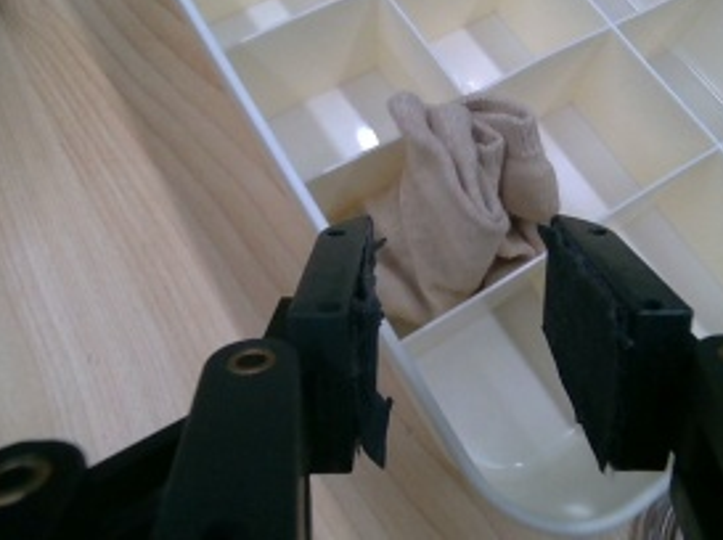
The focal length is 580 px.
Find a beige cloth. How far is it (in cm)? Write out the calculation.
Pixel: (462, 210)
Opposite edges: (447, 105), (475, 288)
Size in the image = sqrt((475 - 447)^2 + (288 - 105)^2) = 185 px
Actual size: about 5.5 cm
Distance = focal length * actual size / size in the image = 580 * 5.5 / 185 = 17.2 cm
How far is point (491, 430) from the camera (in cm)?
19.6
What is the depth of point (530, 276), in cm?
18.5
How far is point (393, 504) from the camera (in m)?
0.189
